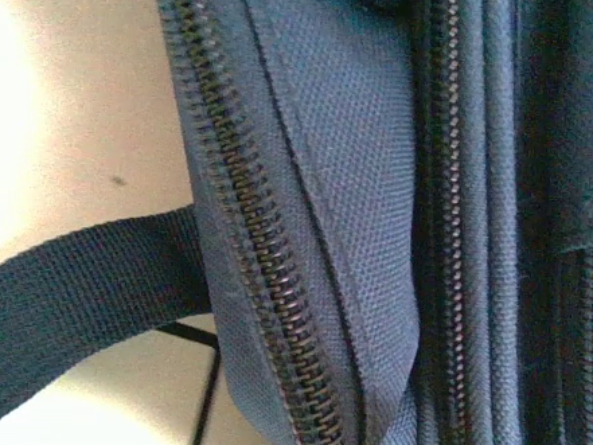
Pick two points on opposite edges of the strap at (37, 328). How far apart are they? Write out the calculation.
Actual span ≈ 2.6 cm
Edges: (1, 263), (62, 374)
Span in the image = √((62 - 1)² + (374 - 263)²) = 127 px
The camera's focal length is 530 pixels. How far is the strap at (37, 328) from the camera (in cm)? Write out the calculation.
Distance from the camera = focal length × actual span / span in the image = 530 × 2.6 / 127 = 10.9 cm
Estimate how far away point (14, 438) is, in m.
0.115
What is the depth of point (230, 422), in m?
0.155
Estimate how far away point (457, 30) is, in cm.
7.7
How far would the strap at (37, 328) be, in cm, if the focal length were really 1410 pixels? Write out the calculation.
Distance from the camera = focal length × actual span / span in the image = 1410 × 2.6 / 127 = 28.9 cm
